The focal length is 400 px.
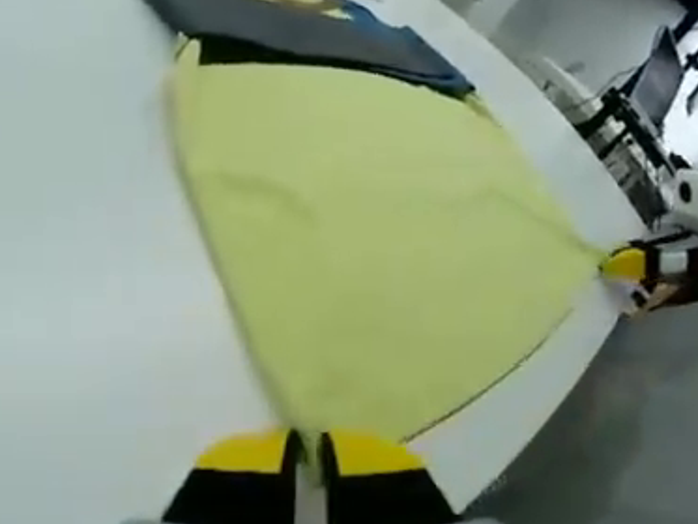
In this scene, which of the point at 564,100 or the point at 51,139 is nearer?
the point at 51,139

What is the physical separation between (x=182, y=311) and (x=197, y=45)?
182 mm

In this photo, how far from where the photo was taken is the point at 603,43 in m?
3.478

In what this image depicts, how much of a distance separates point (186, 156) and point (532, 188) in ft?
1.065

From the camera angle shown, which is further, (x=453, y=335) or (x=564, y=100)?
(x=564, y=100)

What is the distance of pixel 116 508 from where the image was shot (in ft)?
0.275

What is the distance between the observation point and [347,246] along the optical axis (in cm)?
18.8

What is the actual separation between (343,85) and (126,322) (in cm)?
24.0

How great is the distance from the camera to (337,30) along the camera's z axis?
0.343 m

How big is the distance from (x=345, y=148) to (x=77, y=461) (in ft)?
0.690

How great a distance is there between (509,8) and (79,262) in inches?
198.97

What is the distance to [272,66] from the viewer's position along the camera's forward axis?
25.3 centimetres

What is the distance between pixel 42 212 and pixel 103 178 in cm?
3.2

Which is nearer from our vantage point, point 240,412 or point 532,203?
point 240,412

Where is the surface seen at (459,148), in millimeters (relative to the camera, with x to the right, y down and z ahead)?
(95, -95, 318)

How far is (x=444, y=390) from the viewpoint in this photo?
16.8 cm

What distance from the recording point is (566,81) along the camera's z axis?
6.153 ft

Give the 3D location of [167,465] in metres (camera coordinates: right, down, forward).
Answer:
(-0.054, 0.062, 0.100)

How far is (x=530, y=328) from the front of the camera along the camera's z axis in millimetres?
229

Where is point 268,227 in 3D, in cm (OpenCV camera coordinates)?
(-3.5, -1.5, 17.1)

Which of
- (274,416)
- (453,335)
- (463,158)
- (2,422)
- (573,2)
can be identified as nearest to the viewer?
(2,422)

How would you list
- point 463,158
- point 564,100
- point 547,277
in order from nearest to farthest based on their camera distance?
point 547,277, point 463,158, point 564,100

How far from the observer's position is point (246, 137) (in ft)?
0.642
